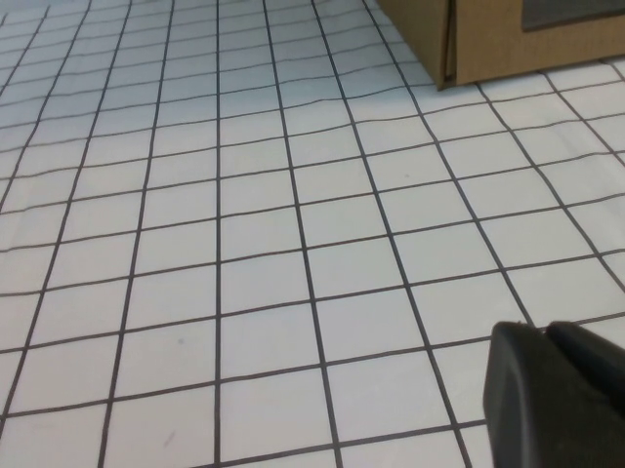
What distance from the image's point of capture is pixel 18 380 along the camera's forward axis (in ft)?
0.88

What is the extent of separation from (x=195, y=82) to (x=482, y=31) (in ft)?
0.70

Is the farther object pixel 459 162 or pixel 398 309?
pixel 459 162

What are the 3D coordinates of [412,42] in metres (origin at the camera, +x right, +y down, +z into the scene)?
(0.073, -0.147, 0.444)

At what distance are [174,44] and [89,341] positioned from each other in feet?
1.04

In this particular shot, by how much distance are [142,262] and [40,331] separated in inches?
2.28

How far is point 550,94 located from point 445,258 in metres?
0.17

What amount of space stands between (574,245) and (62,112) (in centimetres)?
36.3

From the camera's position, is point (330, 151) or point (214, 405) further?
point (330, 151)

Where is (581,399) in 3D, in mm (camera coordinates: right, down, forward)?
(39, 23, 88)

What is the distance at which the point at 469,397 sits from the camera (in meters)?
0.24

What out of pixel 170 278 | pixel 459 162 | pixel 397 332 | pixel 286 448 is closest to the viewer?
pixel 286 448

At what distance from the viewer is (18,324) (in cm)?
29.3

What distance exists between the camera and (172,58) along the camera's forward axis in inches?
19.42

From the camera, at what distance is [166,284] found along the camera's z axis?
0.30 m

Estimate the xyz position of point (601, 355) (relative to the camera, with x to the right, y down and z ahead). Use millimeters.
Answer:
(49, 20, 102)

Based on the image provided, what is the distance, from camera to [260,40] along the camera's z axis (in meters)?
0.50

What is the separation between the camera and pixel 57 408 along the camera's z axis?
0.834 feet

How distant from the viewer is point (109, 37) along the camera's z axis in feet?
1.77

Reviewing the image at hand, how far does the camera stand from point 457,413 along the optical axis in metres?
0.23

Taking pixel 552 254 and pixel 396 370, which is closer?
pixel 396 370

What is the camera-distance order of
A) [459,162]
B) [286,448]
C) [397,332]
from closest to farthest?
[286,448] → [397,332] → [459,162]
